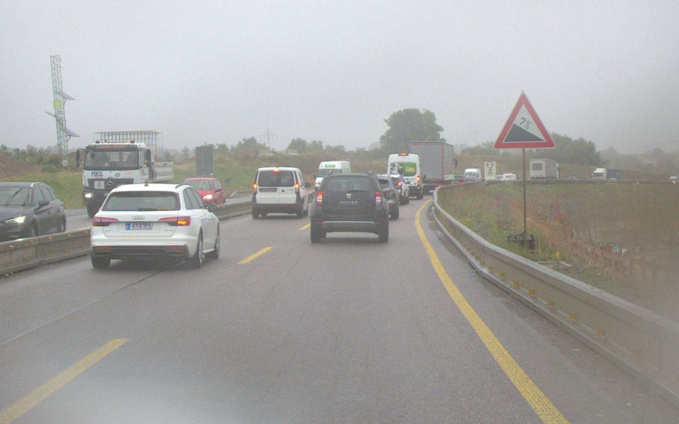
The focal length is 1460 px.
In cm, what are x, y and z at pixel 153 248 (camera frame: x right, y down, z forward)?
(-290, 56, 2273)

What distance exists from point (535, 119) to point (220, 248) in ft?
23.4

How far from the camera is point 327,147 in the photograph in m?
32.7

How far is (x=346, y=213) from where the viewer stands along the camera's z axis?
108ft

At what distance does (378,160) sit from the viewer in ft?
89.0

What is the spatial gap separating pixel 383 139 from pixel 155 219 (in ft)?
19.2

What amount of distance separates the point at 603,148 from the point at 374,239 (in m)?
4.52

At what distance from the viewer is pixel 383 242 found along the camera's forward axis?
1287 inches

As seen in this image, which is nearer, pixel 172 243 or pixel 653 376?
pixel 653 376

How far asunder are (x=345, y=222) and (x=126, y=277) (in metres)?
10.9

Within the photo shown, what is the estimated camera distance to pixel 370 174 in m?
27.1

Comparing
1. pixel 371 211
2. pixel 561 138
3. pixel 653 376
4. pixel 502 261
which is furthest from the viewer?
pixel 371 211

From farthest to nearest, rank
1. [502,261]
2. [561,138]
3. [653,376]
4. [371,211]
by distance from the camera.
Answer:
1. [371,211]
2. [561,138]
3. [502,261]
4. [653,376]

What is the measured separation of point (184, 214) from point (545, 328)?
9.56 meters

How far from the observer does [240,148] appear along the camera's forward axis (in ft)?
75.1

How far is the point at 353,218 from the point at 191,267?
34.0 feet

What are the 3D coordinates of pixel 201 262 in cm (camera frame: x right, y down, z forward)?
(-216, 79, 2279)

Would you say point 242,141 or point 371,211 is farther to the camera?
point 371,211

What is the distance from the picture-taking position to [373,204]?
3252 cm

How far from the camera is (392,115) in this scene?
27050 millimetres

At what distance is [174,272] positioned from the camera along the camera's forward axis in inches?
898

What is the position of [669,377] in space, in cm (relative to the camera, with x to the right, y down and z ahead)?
(231, 115, 1022)

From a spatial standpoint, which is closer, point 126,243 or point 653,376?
point 653,376
